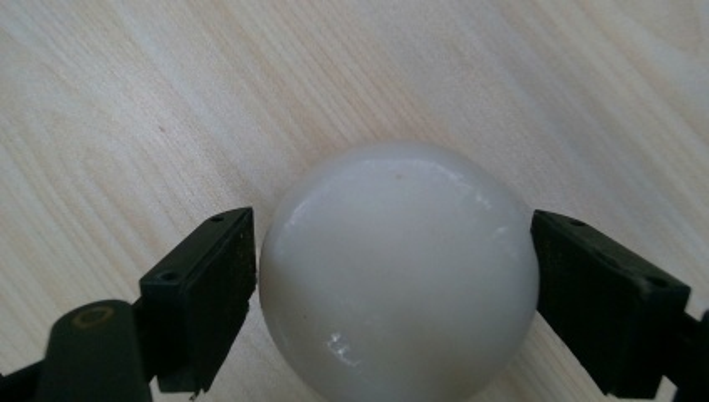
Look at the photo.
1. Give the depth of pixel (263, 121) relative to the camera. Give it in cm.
11.2 cm
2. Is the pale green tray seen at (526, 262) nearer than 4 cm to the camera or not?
Pale green tray not visible
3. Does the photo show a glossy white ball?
Yes
